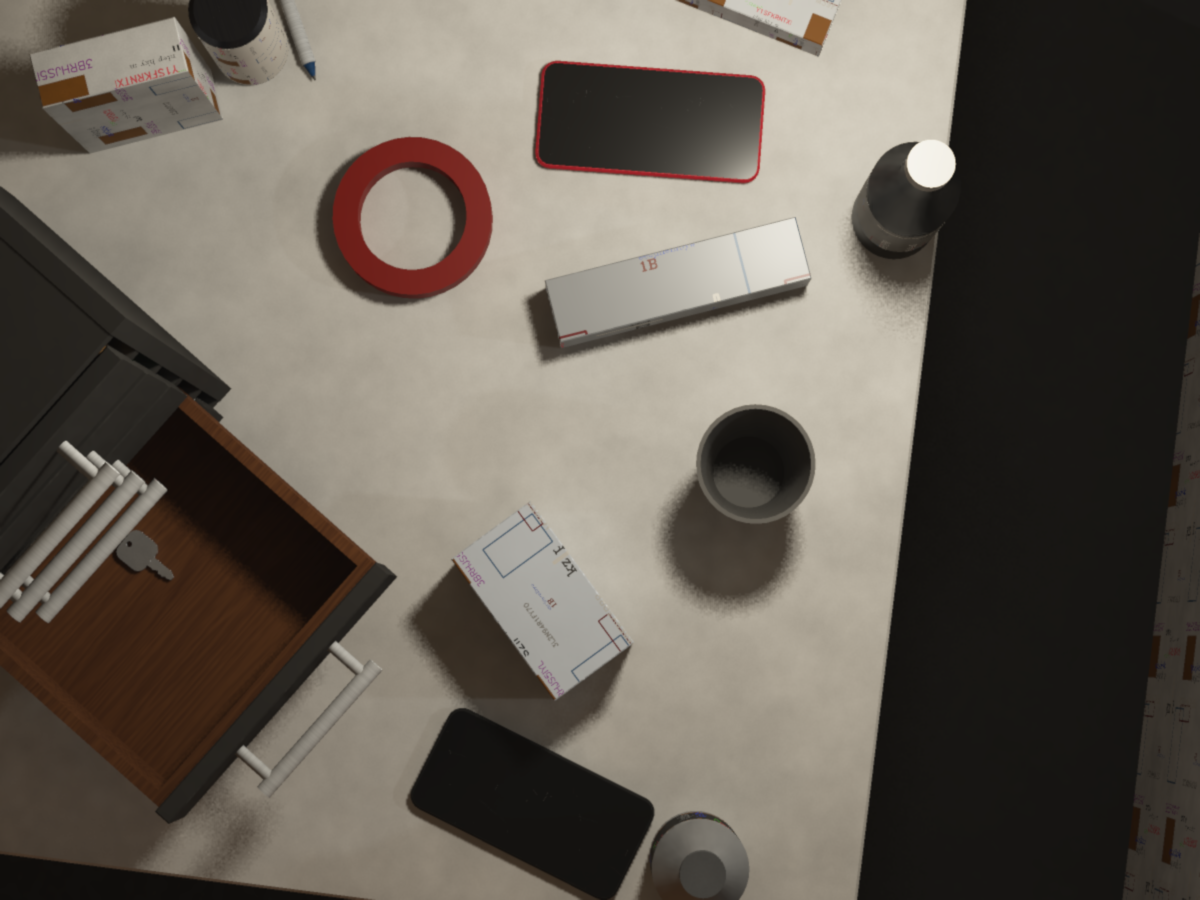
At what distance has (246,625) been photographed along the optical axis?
75.28 inches

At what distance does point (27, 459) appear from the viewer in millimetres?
1585

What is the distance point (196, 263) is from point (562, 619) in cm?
36.9

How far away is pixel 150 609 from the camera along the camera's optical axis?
6.276 ft

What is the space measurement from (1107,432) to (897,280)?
85.8 centimetres

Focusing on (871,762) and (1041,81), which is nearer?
(871,762)

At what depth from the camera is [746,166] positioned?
202.7cm

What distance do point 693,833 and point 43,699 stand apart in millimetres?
431

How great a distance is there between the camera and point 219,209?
6.673 ft

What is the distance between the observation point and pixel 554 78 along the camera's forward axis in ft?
6.665

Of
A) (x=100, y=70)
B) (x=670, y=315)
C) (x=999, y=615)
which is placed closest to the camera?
(x=100, y=70)

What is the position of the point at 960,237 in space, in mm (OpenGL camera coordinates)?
(356, 210, -2844)

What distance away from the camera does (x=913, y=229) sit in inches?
74.43

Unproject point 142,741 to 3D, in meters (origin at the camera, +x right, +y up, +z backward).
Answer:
(-0.303, -0.193, -1.907)

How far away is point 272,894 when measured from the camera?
280.3 cm

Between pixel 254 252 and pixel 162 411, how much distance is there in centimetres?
26.0

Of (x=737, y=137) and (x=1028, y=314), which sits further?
(x=1028, y=314)
